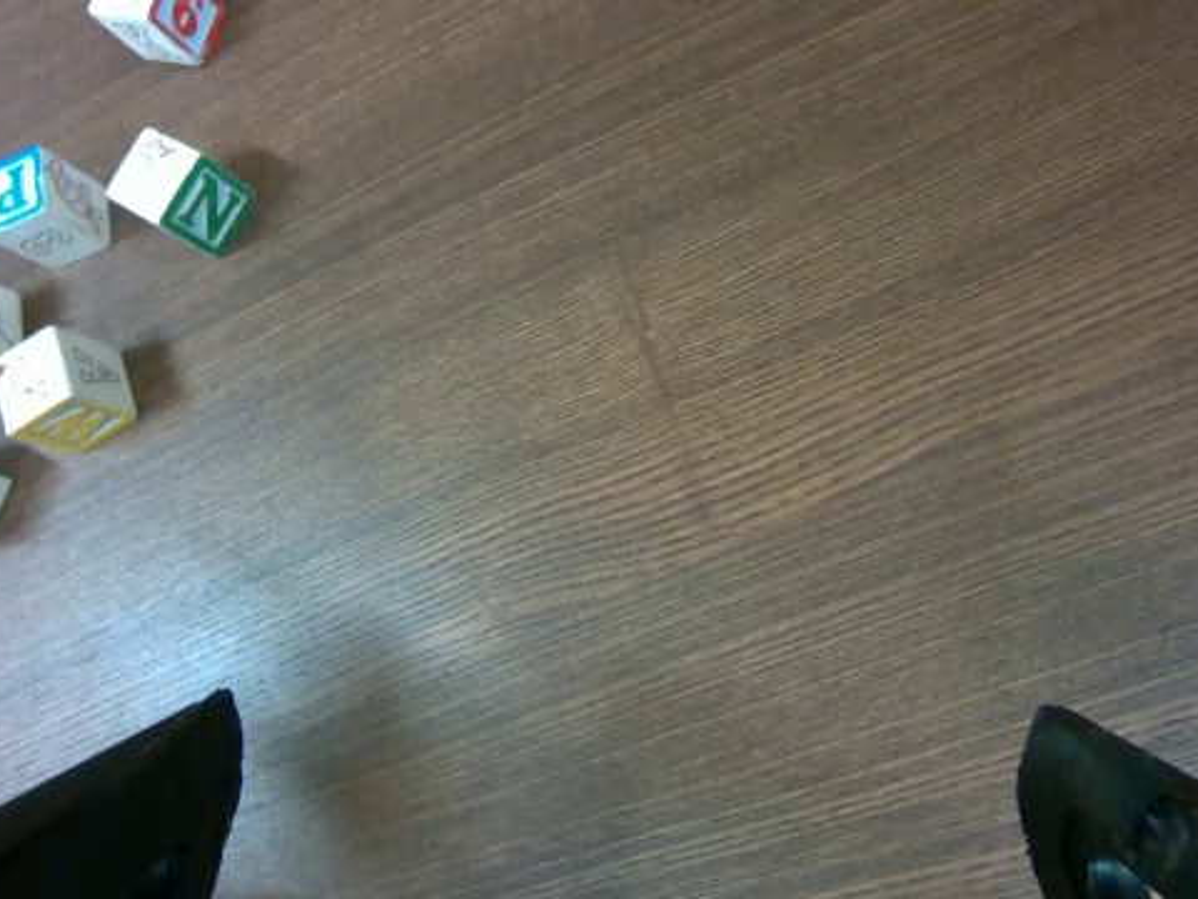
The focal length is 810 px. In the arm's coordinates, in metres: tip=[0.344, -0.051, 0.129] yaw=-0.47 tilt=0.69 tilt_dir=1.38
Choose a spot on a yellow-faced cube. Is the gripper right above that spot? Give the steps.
Yellow-faced cube: at (66, 398)
Where the gripper would land: (740, 682)
Error right in the image ≈ -0.226 m
Error up in the image ≈ 0.089 m
Image right, in the arm's axes = (cos(yaw), sin(yaw)) = (cos(-0.47), sin(-0.47)) = (0.892, -0.453)
Image up, in the arm's axes = (-sin(yaw), cos(yaw)) = (0.453, 0.892)
Move = error right * image right + error up * image up = -0.226 * (0.892, -0.453) + 0.089 * (0.453, 0.892) = (-0.161, 0.182) m
Goal = tip + move = (0.344, -0.051) + (-0.161, 0.182) = (0.183, 0.131) m
Length of the move = sqrt((-0.161)^2 + 0.182^2) = 0.243 m
Lined up (within 0.02 m)? 0.243 >= 0.02, so no
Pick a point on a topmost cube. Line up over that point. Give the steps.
Topmost cube: at (158, 38)
Where the gripper would land: (740, 682)
Error right in the image ≈ -0.225 m
Error up in the image ≈ 0.242 m
Image right, in the arm's axes = (cos(yaw), sin(yaw)) = (cos(-0.47), sin(-0.47)) = (0.892, -0.453)
Image up, in the arm's axes = (-sin(yaw), cos(yaw)) = (0.453, 0.892)
Move = error right * image right + error up * image up = -0.225 * (0.892, -0.453) + 0.242 * (0.453, 0.892) = (-0.091, 0.318) m
Goal = tip + move = (0.344, -0.051) + (-0.091, 0.318) = (0.253, 0.267) m
Length of the move = sqrt((-0.091)^2 + 0.318^2) = 0.331 m
Lined up to begin with (within 0.02 m)? 0.331 >= 0.02, so no
